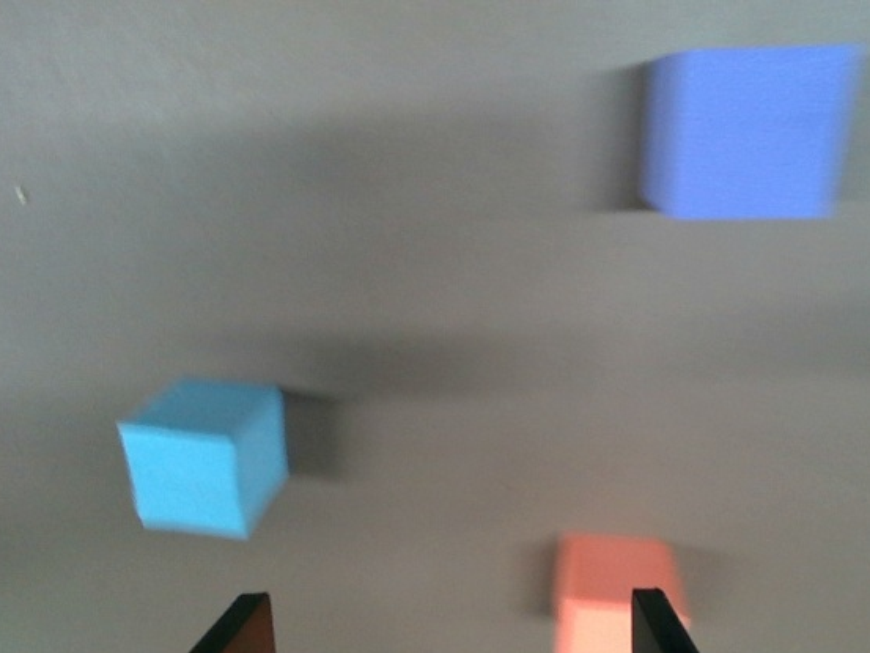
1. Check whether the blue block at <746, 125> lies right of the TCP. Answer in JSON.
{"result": true}
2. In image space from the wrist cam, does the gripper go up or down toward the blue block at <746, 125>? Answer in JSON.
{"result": "up"}
